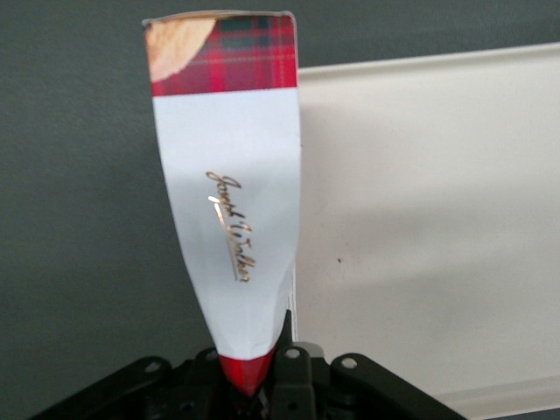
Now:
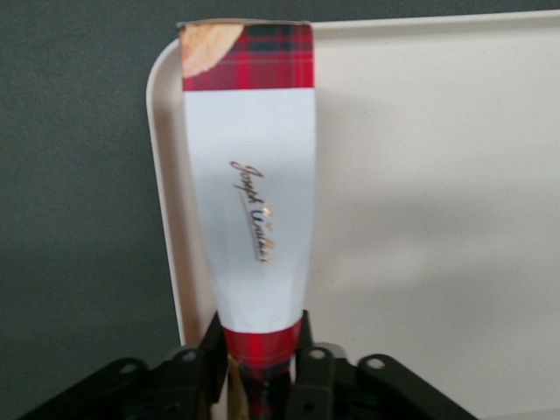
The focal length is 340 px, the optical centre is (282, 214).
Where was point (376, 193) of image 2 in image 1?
[403, 200]
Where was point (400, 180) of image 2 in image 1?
[421, 189]
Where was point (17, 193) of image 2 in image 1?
[121, 209]
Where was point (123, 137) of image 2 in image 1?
hidden
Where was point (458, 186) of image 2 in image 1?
[468, 193]
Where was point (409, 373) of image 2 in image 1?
on the gripper
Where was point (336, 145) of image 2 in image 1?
[370, 163]
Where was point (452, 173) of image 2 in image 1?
[463, 182]
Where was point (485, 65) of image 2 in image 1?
[485, 96]
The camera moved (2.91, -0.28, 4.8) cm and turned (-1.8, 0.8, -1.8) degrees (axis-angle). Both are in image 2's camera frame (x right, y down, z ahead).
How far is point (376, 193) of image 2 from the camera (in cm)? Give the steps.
Match in image 1: (403, 200)
Lens distortion: small
With the camera's turn undone = (403, 200) rotated by (1.8, -0.8, 1.8) degrees = (398, 193)
Disparity in x = 398 - 376 = 22 px
Pixels from centre = 398 - 282 = 116 px
Depth = (focal length * move right - pixels from centre * move ahead) / disparity = (340 * 2.91 - 116 * 4.8) / 22 = (989.4 - 556.8) / 22 = 432.6 / 22 = 19.7 cm
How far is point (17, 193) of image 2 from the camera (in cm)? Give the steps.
Match in image 1: (121, 209)
Lens distortion: small
With the camera's turn undone = (121, 209) rotated by (1.8, -0.8, 1.8) degrees = (115, 193)
Disparity in x = 115 - 17 = 98 px
Pixels from centre = 115 - 282 = -167 px
Depth = (focal length * move right - pixels from centre * move ahead) / disparity = (340 * 2.91 - (-167) * 4.8) / 98 = (989.4 - (-801.6)) / 98 = 1791 / 98 = 18.3 cm
